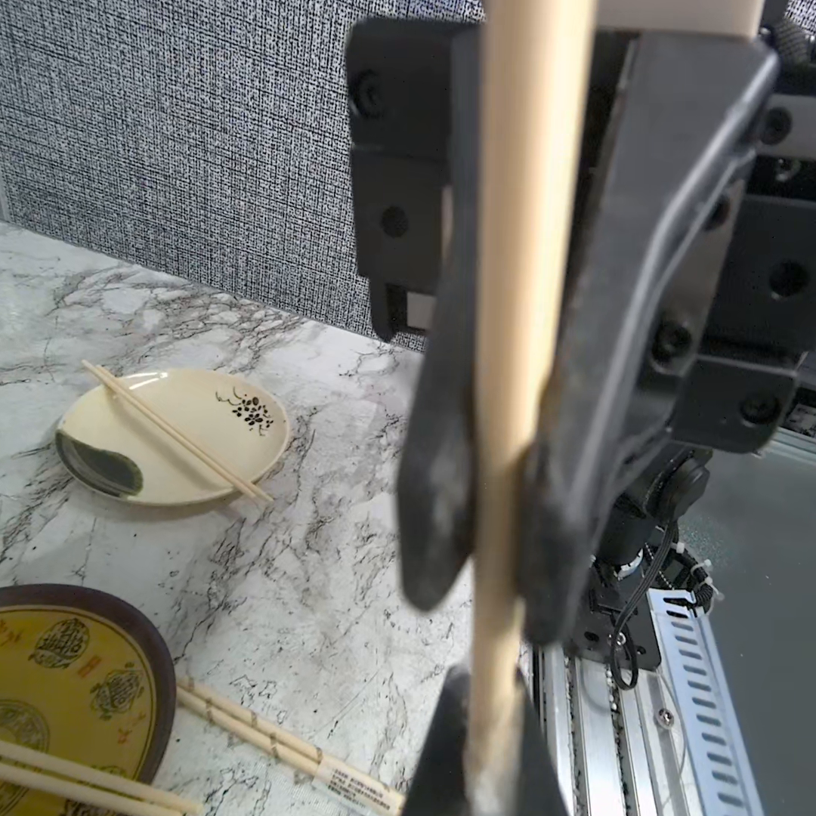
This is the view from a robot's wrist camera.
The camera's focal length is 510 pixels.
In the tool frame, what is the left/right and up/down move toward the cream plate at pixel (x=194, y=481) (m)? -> left: 0.196 m / down: 0.120 m
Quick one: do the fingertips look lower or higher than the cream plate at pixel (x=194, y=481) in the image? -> lower
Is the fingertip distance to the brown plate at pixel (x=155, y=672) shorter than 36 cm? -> yes
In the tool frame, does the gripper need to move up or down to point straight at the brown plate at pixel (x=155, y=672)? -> down
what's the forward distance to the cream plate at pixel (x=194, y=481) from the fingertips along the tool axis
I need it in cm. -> around 23.2 cm
